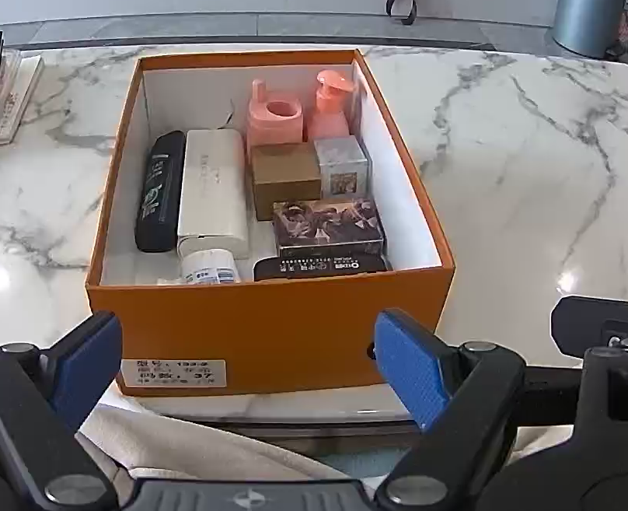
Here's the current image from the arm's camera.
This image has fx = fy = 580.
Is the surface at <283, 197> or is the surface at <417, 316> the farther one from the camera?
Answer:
surface at <283, 197>
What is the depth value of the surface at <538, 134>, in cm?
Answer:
65
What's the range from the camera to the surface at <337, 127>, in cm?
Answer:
54
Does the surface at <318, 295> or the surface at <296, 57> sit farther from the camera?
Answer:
surface at <296, 57>
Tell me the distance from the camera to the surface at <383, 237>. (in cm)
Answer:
48
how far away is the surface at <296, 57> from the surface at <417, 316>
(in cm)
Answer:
29
